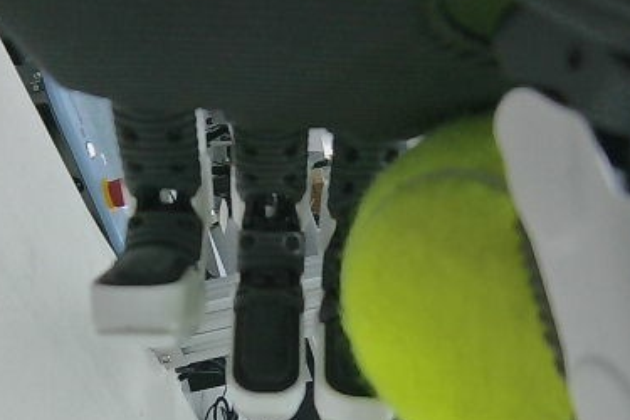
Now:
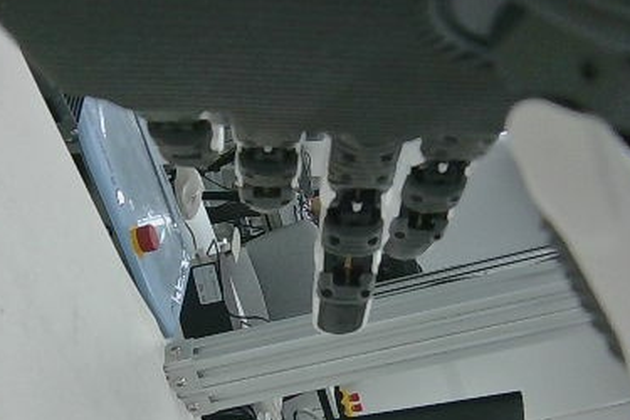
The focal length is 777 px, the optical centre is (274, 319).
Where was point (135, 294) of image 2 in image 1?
[102, 241]
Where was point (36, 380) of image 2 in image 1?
out of view
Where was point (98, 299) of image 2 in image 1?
[59, 242]
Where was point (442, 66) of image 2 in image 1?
on the gripper
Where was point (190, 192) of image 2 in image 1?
hidden
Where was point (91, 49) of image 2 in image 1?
on the gripper
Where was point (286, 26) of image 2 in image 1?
on the gripper
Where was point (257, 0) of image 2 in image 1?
on the gripper
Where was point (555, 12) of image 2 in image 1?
on the gripper
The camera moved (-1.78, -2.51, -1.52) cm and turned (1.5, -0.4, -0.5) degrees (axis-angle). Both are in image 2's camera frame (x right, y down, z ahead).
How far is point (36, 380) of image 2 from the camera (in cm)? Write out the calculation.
Same point in image 1: out of view, so can't triangulate
Depth ≈ 41.5 cm
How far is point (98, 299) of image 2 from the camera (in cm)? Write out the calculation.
Same point in image 1: (59, 242)
Lens distortion: small
Corrected for the turn = (59, 242) rotated by (-1.5, 0.4, 0.5) degrees = (66, 261)
Disparity in y = 261 - 299 = -38 px
Pixels from centre = 261 - 319 = -58 px
Depth = (focal length · move down - pixels from centre · move ahead) / disparity = (777 · (-2.51) - (-58) · (-1.52)) / (-38) = (-1950.27 - 88.16) / (-38) = -2038.43 / (-38) = 53.6 cm
